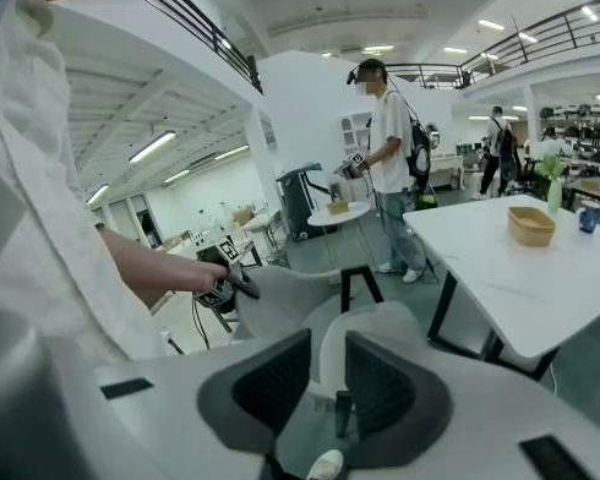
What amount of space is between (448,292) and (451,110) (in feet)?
16.504

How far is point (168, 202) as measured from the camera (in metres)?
4.921

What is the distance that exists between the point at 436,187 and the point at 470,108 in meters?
2.925

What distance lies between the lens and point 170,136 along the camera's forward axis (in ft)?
8.096

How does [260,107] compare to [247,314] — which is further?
[260,107]

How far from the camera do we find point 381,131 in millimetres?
1018

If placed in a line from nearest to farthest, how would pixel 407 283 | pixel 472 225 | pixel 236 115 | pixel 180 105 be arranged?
pixel 472 225
pixel 407 283
pixel 180 105
pixel 236 115

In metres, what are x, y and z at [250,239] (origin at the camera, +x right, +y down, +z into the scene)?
(-0.572, -0.007, 2.135)

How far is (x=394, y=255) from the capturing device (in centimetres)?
140.4

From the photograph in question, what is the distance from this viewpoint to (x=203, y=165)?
490.4cm

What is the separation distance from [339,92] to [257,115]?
169.3 centimetres

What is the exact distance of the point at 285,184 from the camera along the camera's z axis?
8.757 feet

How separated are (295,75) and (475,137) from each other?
4.864m

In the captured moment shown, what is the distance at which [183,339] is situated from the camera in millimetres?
1980

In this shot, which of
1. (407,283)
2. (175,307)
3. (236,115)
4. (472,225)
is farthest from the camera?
(236,115)

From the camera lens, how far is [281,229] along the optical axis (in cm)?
338.1

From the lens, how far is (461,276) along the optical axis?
302mm

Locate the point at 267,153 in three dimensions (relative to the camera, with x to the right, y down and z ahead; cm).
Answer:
(-58.9, -148.2, 305.3)

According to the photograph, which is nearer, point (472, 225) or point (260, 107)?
point (472, 225)

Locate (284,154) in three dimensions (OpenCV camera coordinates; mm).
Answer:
(-347, -1740, 3631)

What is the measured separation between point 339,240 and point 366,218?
33.01 inches

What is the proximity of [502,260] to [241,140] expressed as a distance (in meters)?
5.633

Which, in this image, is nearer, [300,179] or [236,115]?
[300,179]
